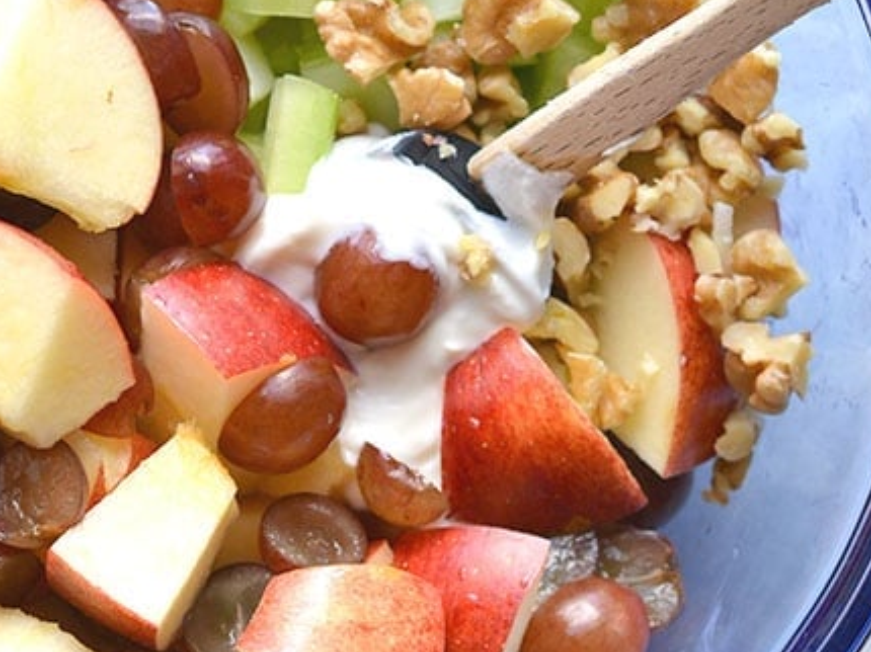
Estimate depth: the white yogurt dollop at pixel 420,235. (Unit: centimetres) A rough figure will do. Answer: 57 centimetres, roughly.
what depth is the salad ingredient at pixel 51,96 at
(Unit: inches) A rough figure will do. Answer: Maybe 22 inches.
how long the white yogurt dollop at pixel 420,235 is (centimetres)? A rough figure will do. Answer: 6 centimetres, roughly.
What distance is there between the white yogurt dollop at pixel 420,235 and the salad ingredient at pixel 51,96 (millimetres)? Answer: Straight line: 70 millimetres.
